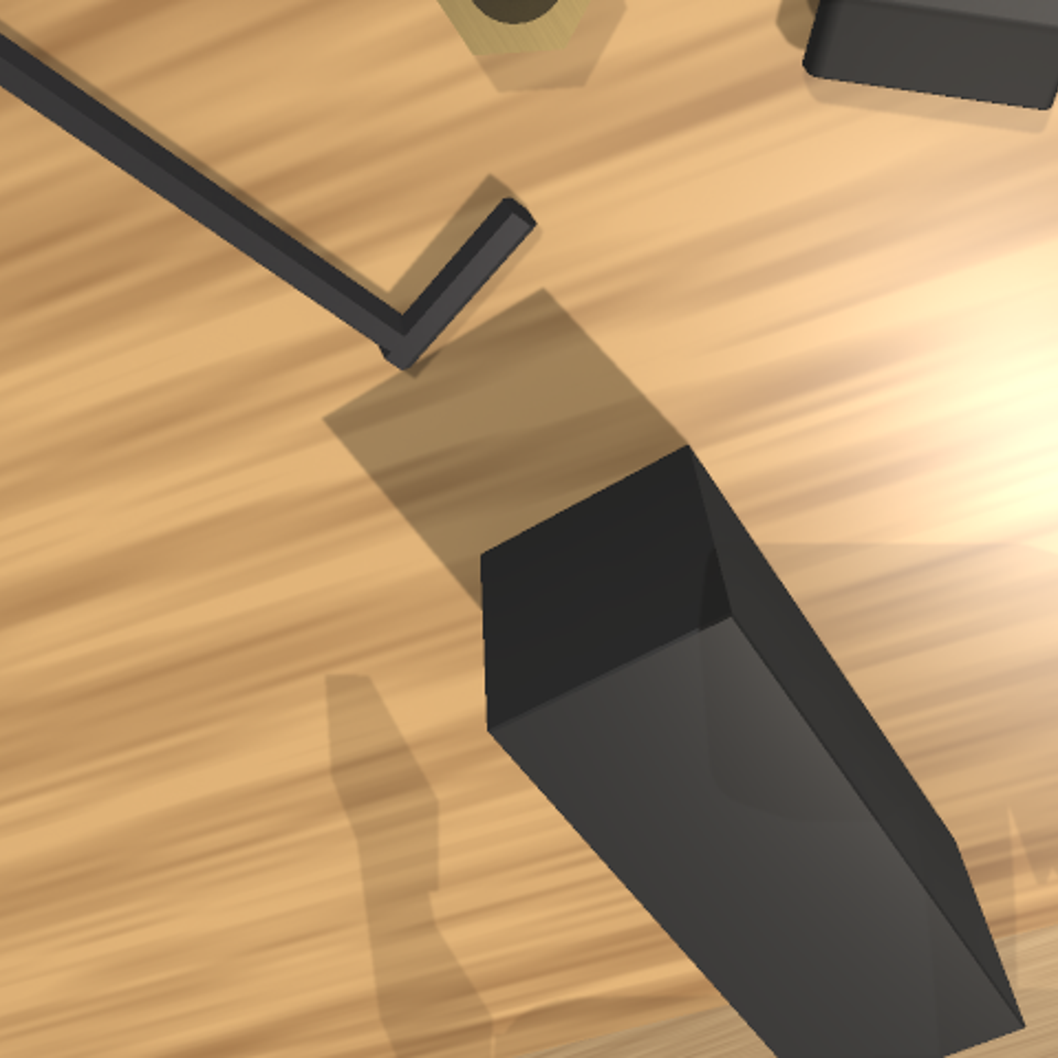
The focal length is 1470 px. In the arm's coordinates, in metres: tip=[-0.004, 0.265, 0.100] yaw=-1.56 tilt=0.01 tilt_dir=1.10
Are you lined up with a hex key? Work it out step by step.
Hex key: pixel (232, 212)
Spot straight below the gripper: (432, 140)
Offset right in the image ≈ -0.027 m
Offset up in the image ≈ -0.008 m
Image right, in the arm's axes = (cos(yaw), sin(yaw)) = (cos(-1.56), sin(-1.56)) = (0.011, -1.000)
Image up, in the arm's axes = (-sin(yaw), cos(yaw)) = (1.000, 0.011)
Move = offset right × image right + offset up × image up = -0.027 × (0.011, -1.000) + (-0.008) × (1.000, 0.011) = (-0.008, 0.027) m
New position = tip + move = (-0.004, 0.265) + (-0.008, 0.027) = (-0.012, 0.292) m
Distance to move = √((-0.008)² + 0.027²) = 0.028 m
Lined up (within 0.02 m)? 0.028 ≥ 0.02, so no
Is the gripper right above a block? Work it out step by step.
Block: pixel (735, 774)
Spot straight below the gripper: (432, 140)
Offset right in the image ≈ 0.042 m
Offset up in the image ≈ -0.076 m
Image right, in the arm's axes = (cos(yaw), sin(yaw)) = (cos(-1.56), sin(-1.56)) = (0.011, -1.000)
Image up, in the arm's axes = (-sin(yaw), cos(yaw)) = (1.000, 0.011)
Move = offset right × image right + offset up × image up = 0.042 × (0.011, -1.000) + (-0.076) × (1.000, 0.011) = (-0.076, -0.043) m
New position = tip + move = (-0.004, 0.265) + (-0.076, -0.043) = (-0.080, 0.222) m
Distance to move = √((-0.076)² + (-0.043)²) = 0.087 m
Lined up (within 0.02 m)? 0.087 ≥ 0.02, so no
